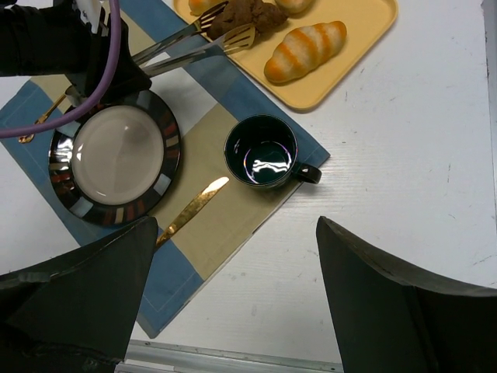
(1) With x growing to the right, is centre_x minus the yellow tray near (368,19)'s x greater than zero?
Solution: no
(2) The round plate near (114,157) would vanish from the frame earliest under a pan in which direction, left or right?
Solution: right
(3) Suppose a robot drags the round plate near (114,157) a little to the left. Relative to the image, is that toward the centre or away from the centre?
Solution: away from the centre
